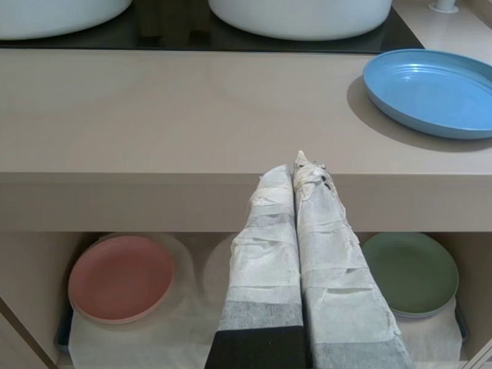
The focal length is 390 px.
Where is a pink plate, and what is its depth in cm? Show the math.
Location: (120, 278)
Opposite edges: (69, 278), (173, 278)
Size in the image = 173 - 69 = 104 px
Actual size ≈ 19.1 cm
Depth = focal length * actual size / size in the image = 390 * 19.1 / 104 = 71.6 cm
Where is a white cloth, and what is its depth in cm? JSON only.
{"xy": [143, 351], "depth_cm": 69.3}
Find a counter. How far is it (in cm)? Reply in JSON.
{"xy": [113, 128], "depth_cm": 42.1}
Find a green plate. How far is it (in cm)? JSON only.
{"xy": [410, 271], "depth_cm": 76.8}
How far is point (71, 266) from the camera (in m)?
0.759
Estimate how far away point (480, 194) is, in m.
0.405
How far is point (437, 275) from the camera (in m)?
0.752
